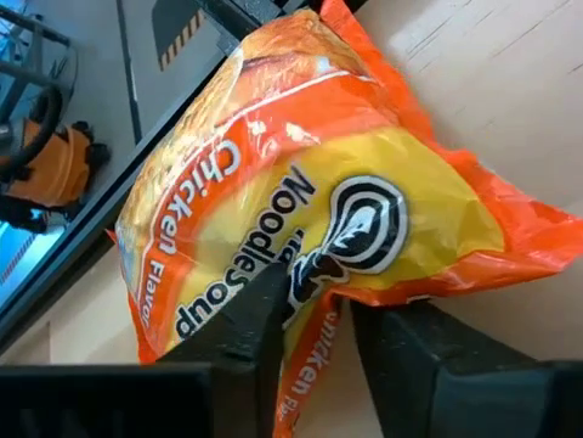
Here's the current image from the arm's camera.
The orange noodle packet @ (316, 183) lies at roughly 9.3 centimetres from the camera.
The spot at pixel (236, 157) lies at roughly 10.6 centimetres from the camera.
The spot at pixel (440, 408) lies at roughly 6.3 centimetres from the camera.
